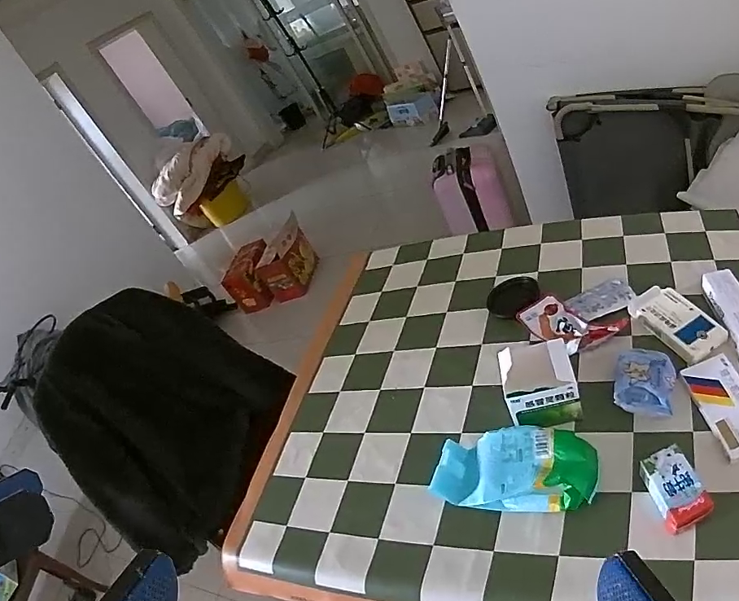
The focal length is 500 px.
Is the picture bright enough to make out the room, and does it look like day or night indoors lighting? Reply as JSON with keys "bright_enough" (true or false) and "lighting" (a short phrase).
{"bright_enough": true, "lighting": "soft, slightly dim daylight-like light"}
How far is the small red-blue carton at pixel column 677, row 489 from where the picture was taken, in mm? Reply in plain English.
Looks like 416 millimetres.
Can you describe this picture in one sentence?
A table with a green and white checkered cover holds assorted boxes, wrappers and packets, with a dark-draped chair beside it and a cluttered tiled room behind.
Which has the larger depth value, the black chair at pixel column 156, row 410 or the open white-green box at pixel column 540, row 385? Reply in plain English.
The black chair is farther.
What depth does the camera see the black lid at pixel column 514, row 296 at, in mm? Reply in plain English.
I'd estimate 771 millimetres.
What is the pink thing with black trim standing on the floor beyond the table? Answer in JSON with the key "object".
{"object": "suitcase"}
